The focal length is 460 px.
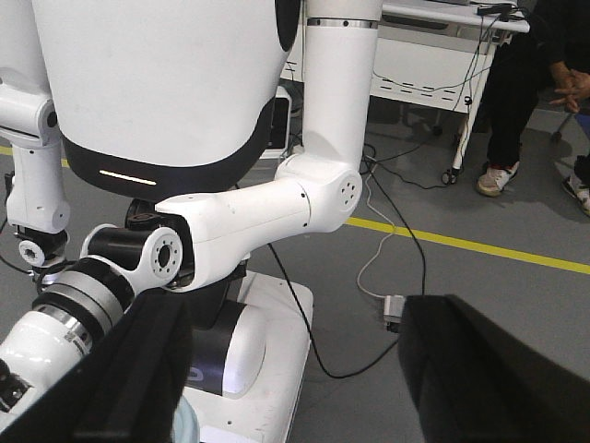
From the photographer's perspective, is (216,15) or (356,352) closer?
(216,15)

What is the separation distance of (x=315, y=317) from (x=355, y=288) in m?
0.203

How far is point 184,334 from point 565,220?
2351 millimetres

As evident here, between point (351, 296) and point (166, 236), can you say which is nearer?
point (166, 236)

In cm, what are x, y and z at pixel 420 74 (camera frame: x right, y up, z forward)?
(57.4, 60.3, 207.5)

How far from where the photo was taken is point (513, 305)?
1613mm

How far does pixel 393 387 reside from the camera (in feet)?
4.252

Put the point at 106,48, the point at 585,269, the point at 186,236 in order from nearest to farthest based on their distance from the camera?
the point at 186,236 → the point at 106,48 → the point at 585,269

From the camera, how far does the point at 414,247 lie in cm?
181.8

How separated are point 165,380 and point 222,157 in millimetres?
482

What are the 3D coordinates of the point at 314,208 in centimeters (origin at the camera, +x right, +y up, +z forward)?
(2.4, -0.2, 54.3)

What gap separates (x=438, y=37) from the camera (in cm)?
200.8

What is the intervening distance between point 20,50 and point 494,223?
6.202 feet

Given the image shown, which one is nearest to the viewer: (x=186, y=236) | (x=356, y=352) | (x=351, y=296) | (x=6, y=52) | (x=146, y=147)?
(x=186, y=236)

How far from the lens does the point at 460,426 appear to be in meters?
0.076

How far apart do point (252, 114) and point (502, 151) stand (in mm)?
1922

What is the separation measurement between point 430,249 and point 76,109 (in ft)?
5.051

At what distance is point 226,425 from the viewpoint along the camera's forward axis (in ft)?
2.796

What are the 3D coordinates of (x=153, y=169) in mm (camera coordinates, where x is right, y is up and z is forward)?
(-172, 46, 557)

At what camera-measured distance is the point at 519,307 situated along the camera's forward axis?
5.274 ft

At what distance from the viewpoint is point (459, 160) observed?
218.0 cm

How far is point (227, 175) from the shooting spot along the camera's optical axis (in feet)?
1.918

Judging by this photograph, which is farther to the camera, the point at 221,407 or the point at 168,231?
the point at 221,407
